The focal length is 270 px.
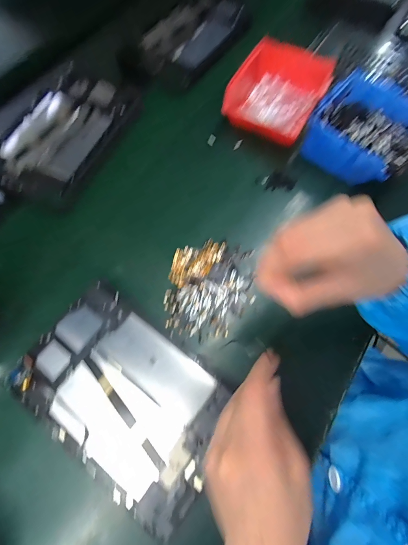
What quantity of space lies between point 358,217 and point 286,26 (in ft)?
3.35

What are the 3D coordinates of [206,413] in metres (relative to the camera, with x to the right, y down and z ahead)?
(0.003, 0.151, 0.291)

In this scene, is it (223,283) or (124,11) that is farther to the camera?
(124,11)

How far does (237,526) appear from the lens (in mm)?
178

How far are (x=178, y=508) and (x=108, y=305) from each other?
0.22m

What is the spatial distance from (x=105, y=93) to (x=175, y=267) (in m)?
0.33

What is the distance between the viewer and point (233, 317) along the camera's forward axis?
34.0 cm

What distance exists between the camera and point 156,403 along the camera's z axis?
0.30 m

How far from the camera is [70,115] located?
0.44 metres

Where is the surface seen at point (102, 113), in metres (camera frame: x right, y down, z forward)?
(-0.163, -0.256, 0.446)

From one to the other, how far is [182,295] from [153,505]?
0.22 meters

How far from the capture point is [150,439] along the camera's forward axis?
288 millimetres

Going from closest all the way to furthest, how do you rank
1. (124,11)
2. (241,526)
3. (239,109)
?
(241,526), (239,109), (124,11)

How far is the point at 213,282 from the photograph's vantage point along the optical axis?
354 mm

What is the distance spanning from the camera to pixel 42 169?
0.41 meters

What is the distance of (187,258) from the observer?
0.37 meters

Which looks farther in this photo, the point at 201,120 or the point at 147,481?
the point at 201,120

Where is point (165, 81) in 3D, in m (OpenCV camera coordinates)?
(-0.066, -0.333, 0.482)

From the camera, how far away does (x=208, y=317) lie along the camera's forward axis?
1.124 feet

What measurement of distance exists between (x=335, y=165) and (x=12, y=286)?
1.579 ft

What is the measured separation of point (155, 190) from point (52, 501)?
0.45 metres

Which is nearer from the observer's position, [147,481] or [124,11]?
[147,481]

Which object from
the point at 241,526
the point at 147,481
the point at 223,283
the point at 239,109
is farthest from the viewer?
the point at 239,109
